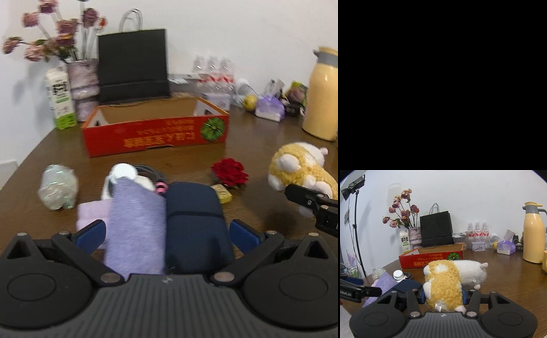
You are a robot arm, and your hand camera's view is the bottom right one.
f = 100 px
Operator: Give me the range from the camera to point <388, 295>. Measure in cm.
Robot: 7.6
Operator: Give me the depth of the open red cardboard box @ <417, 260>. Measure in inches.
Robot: 17.9
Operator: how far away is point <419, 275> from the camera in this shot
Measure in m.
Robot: 0.388
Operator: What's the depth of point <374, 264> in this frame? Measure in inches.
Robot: 45.5
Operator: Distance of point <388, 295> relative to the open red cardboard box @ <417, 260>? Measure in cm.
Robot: 39.0
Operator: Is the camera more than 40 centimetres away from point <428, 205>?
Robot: Yes.
